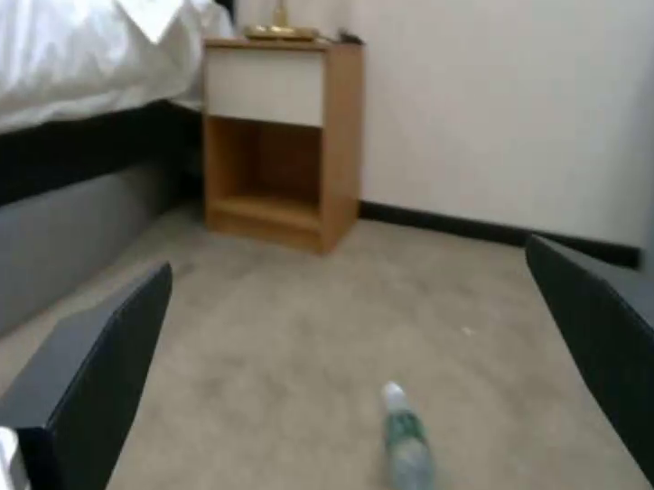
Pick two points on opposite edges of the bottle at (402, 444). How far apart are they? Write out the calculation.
Physical span ≈ 5.2 cm
Edges: (386, 448), (425, 439)
Apparent span = sqrt((425 - 386)^2 + (448 - 439)^2) = 40 px
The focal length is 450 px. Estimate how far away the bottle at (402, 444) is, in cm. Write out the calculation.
Distance = focal length * physical span / apparent span = 450 * 5.2 / 40 = 58.5 cm
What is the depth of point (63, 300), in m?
0.98
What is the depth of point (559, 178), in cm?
126.6
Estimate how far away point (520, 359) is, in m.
0.85
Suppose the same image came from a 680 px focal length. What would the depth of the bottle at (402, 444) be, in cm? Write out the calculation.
Distance = focal length * physical span / apparent span = 680 * 5.2 / 40 = 88.4 cm
